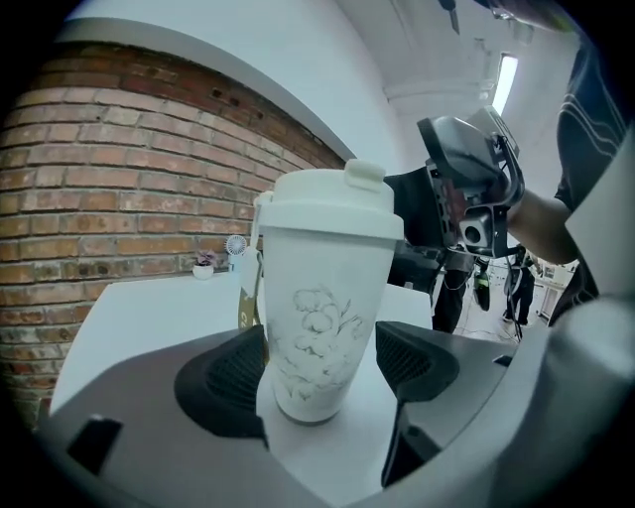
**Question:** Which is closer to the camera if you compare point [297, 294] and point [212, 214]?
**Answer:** point [297, 294]

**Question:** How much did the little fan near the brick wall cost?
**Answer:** I can't tell its price from the photo.

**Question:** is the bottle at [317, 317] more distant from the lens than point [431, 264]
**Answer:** no

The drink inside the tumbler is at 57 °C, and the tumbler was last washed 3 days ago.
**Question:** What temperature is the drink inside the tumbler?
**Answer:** 57 °C

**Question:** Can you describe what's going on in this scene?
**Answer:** A white lidded cup with a floral drawing stands on a white table between the dark pads of a gripper. A brick wall curves behind it on the left, with a small potted plant and a little fan near the table's far edge. On the right, someone's arm is beside another dark device, and more people are visible in the bright room beyond.

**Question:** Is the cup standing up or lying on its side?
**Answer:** Standing upright

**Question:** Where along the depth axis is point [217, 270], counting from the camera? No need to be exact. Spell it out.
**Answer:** eighteen inches

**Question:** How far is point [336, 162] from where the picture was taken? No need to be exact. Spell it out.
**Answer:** thirty-five inches

